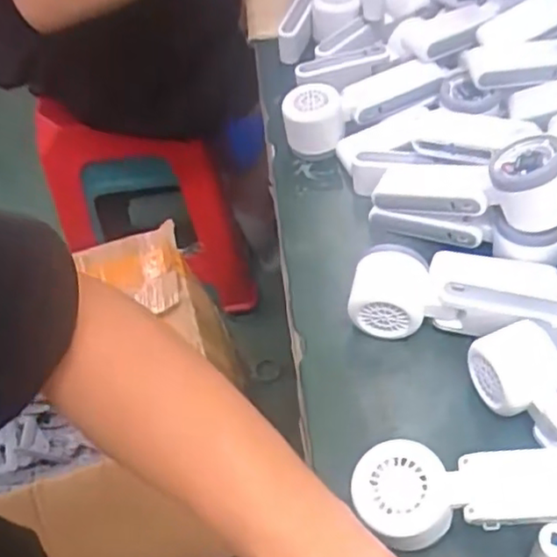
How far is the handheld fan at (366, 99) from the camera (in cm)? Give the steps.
Endpoints: (281, 110), (446, 75)
Real size ≈ 16.5 cm
Apparent size = √((446 − 281)² + (110 − 75)²) = 169 px
Focal length ≈ 650 px
Depth = focal length × real size / apparent size = 650 × 16.5 / 169 = 63.5 cm
